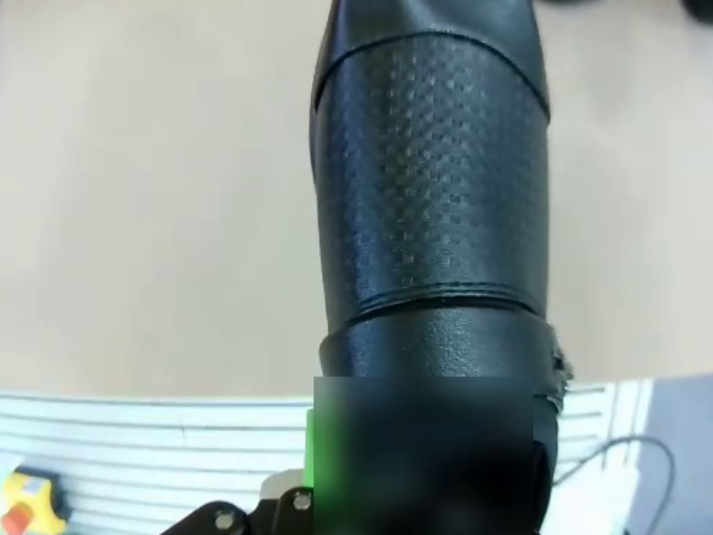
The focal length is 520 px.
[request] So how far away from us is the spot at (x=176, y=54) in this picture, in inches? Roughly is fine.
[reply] I'd estimate 13 inches.
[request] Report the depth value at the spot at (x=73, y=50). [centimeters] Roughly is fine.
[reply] Close to 32 centimeters.
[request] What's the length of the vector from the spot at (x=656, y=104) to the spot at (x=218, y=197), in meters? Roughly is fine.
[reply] Approximately 0.32 meters.
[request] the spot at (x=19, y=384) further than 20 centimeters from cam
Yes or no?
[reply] yes
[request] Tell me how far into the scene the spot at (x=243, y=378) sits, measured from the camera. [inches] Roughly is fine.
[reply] The spot at (x=243, y=378) sits about 15 inches away.
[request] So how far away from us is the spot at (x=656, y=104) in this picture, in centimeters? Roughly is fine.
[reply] Approximately 31 centimeters.
